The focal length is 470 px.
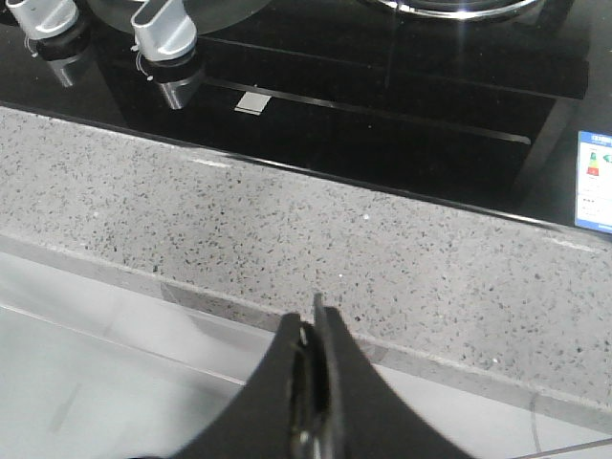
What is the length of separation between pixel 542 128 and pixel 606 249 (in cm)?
7.9

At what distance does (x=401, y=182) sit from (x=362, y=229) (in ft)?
0.12

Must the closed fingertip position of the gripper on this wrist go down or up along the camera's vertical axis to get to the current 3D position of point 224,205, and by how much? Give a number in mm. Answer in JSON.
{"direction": "up", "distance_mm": 40}

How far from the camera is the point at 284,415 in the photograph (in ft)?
0.23

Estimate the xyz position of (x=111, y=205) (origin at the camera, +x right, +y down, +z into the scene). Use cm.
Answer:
(-11.2, -0.8, 27.7)

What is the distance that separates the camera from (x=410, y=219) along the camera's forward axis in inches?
10.36

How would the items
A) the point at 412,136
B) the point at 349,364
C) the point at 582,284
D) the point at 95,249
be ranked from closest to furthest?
the point at 349,364
the point at 582,284
the point at 95,249
the point at 412,136

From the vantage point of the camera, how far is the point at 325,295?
0.24 m

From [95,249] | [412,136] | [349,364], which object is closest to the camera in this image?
[349,364]

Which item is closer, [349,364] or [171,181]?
[349,364]

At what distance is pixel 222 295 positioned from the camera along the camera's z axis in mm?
245

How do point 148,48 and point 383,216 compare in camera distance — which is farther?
point 148,48

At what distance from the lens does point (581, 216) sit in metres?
0.25

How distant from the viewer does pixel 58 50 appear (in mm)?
344

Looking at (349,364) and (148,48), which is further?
(148,48)

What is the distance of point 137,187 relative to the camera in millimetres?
282

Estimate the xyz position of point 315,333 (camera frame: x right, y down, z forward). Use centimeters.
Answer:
(0.3, 2.4, 9.8)

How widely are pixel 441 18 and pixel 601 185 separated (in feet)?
0.52

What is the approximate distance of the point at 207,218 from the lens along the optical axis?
0.27 metres

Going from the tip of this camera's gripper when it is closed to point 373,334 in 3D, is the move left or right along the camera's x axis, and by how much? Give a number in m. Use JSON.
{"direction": "right", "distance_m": 0.031}

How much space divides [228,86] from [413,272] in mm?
174

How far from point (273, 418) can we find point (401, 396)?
0.18 metres

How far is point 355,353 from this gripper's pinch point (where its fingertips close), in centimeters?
2.9

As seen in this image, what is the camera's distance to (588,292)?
0.24 meters

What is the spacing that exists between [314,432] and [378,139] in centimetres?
21.6

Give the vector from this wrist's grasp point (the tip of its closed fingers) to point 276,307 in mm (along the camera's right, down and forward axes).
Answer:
(-16, 14, 125)

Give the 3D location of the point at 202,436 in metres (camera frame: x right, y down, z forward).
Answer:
(-0.014, 0.031, 0.067)
